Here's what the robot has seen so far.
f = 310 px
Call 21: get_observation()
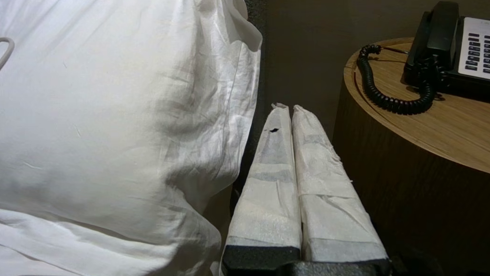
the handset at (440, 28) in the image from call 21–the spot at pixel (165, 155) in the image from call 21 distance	42.3 cm.
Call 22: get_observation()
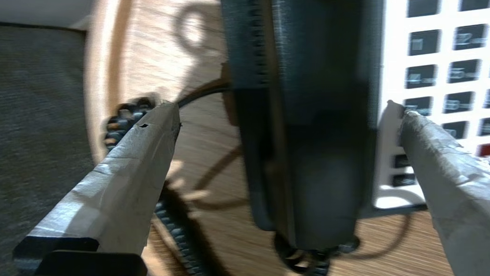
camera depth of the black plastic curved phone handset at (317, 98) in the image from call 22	11.4 cm.
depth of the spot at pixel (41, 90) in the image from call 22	44.4 cm.
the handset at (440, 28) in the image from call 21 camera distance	43.0 cm.
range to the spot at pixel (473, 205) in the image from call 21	31.7 cm.
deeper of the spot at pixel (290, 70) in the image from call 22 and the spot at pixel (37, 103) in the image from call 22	The spot at pixel (37, 103) in the image from call 22.
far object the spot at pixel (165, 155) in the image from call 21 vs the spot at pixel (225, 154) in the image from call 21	The spot at pixel (225, 154) in the image from call 21.
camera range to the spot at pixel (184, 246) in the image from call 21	28.5 cm.
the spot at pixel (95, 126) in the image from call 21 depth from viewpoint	28.0 cm.
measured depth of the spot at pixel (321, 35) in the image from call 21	69.5 cm.
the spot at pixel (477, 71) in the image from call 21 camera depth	39.9 cm.
